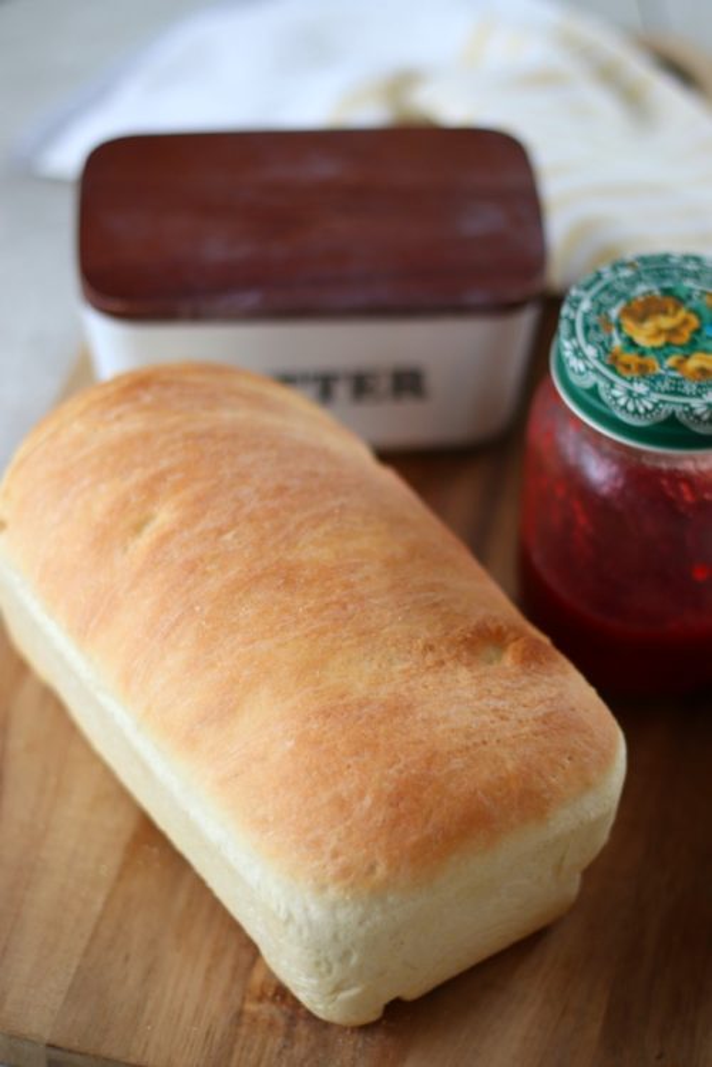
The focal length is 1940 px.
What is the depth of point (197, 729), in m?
0.564
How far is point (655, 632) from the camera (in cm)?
62.5
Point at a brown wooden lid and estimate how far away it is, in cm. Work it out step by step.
Location: (309, 222)
Endpoints: (83, 226), (540, 222)
Size in the image = sqrt((540 - 83)**2 + (226 - 222)**2) = 457 px
Actual size ~ 16.5 cm
Distance from the camera = focal length * actual size / size in the image = 1940 * 16.5 / 457 = 70.0 cm
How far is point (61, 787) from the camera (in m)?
0.637
